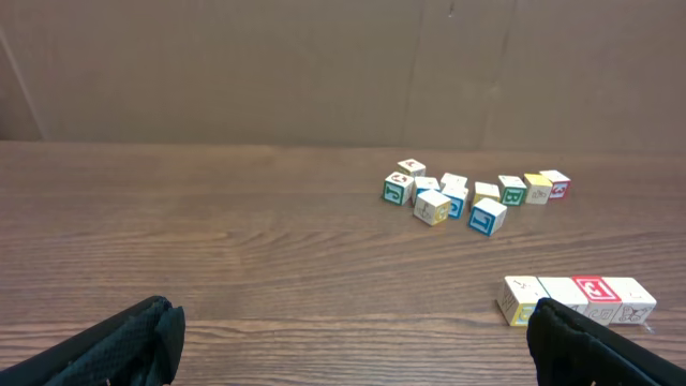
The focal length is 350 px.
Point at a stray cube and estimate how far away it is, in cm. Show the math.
Location: (522, 291)
Edges: (522, 277), (522, 325)
Size in pixels = 325 − 277 = 48 px
Physical size ≈ 4.0 cm
Depth = focal length × physical size / size in pixels = 350 × 4.0 / 48 = 29.2 cm
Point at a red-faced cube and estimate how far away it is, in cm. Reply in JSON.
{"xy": [604, 299], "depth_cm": 28.8}
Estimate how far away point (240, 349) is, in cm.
26.7
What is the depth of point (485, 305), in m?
0.318
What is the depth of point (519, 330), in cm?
29.5
